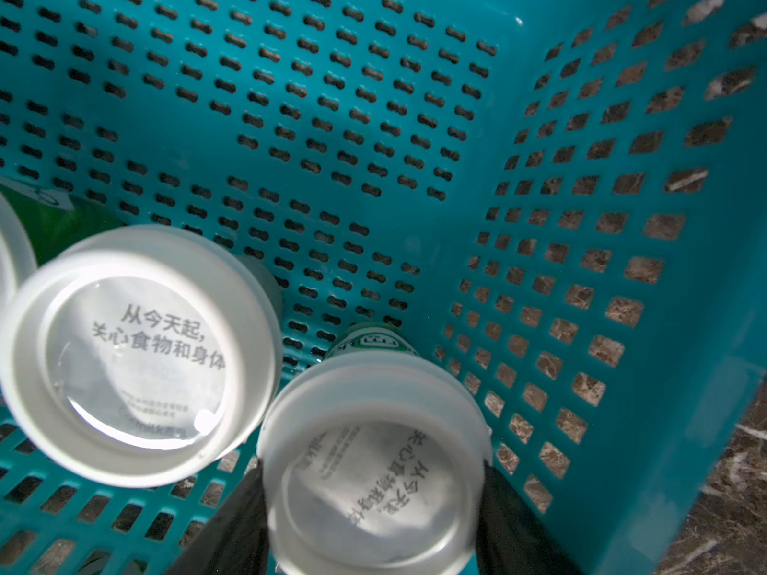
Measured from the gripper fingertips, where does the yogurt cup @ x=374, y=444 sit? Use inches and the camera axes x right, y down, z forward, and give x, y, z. 0.0, -0.5, -0.2
